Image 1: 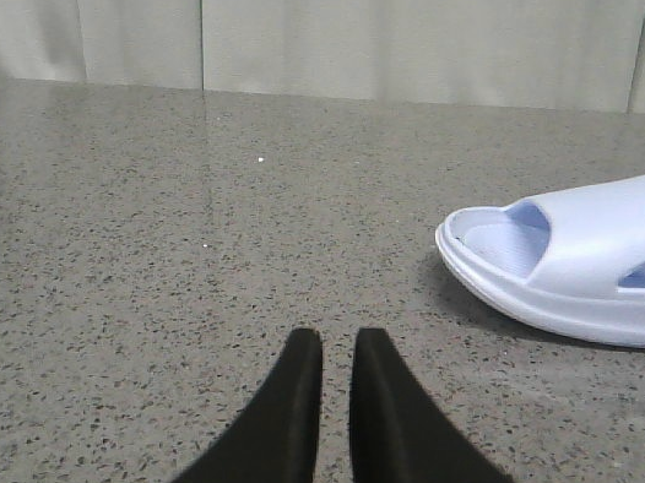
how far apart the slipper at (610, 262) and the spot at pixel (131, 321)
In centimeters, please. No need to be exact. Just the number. 21
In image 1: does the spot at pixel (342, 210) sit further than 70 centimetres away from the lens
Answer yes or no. No.
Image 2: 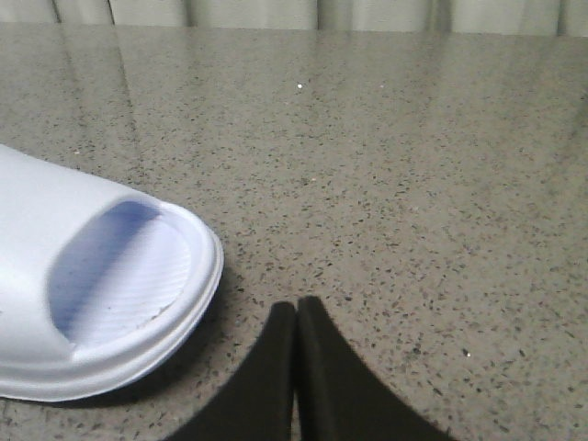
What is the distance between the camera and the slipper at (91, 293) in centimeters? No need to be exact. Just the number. 16
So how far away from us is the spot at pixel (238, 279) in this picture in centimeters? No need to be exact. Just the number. 20
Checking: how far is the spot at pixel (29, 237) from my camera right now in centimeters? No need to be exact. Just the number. 15
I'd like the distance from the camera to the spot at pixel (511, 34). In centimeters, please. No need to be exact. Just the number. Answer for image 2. 55
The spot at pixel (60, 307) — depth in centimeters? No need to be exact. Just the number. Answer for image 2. 15
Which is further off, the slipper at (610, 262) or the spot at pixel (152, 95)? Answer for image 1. spot at pixel (152, 95)
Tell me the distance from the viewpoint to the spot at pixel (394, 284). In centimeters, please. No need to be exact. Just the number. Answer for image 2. 20
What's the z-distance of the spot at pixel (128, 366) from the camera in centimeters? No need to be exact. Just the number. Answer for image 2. 14
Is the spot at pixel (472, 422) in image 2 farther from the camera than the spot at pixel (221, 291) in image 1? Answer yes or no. No.
